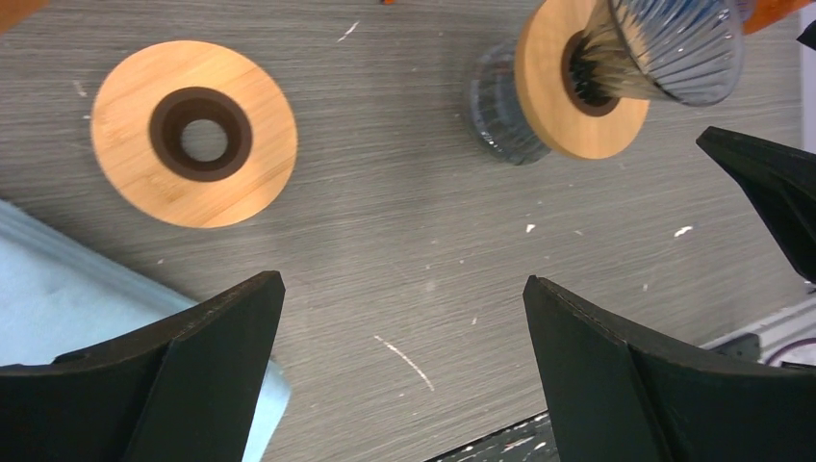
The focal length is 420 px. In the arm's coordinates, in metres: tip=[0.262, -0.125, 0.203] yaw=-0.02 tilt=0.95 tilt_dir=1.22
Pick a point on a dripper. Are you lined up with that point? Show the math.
Dripper: at (665, 49)
Where the gripper would land, going straight down: (303, 258)
Gap right in the image ≈ 0.199 m
Gap up in the image ≈ 0.136 m
Image right, in the arm's axes = (cos(yaw), sin(yaw)) = (cos(-0.02), sin(-0.02)) = (1.000, -0.020)
Image up, in the arm's axes = (-sin(yaw), cos(yaw)) = (0.020, 1.000)
Move = gap right · image right + gap up · image up = 0.199 · (1.000, -0.020) + 0.136 · (0.020, 1.000) = (0.202, 0.132) m
New position = tip + move = (0.262, -0.125) + (0.202, 0.132) = (0.464, 0.007) m
Length of the move = √(0.202² + 0.132²) = 0.241 m
Lined up (within 0.02 m)? 0.241 ≥ 0.02, so no
